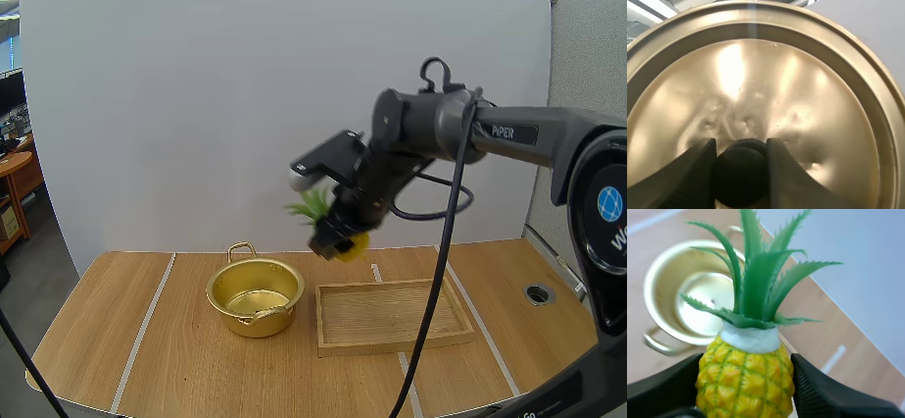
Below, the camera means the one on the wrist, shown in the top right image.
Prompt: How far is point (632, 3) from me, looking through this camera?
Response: 156.7 cm or so.

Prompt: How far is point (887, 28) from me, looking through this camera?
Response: 37.4 cm or so.

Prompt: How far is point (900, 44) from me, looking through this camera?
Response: 37.0 cm or so.

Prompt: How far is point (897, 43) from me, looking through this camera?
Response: 37.1 cm or so.

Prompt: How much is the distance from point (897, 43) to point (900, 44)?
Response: About 0.5 cm apart.

